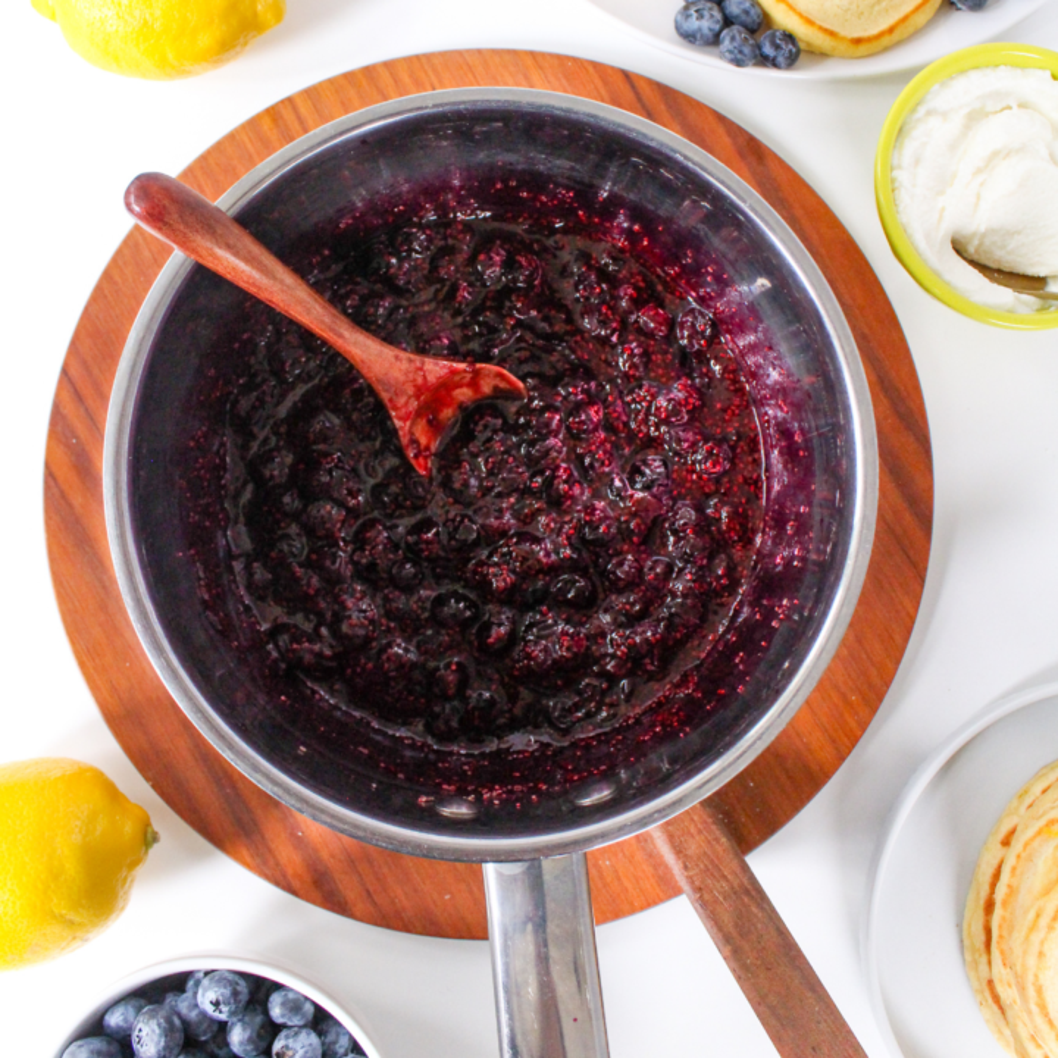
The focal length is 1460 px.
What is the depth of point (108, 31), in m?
0.42
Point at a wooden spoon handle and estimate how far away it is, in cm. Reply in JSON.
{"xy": [243, 262], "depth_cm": 38.5}
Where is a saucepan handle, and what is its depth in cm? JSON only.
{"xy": [545, 958], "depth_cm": 38.1}
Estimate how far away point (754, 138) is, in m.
0.44
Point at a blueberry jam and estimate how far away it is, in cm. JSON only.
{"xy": [504, 500], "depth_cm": 42.9}
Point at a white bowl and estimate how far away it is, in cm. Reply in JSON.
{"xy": [219, 963], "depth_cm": 43.0}
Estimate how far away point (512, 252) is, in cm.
43.4
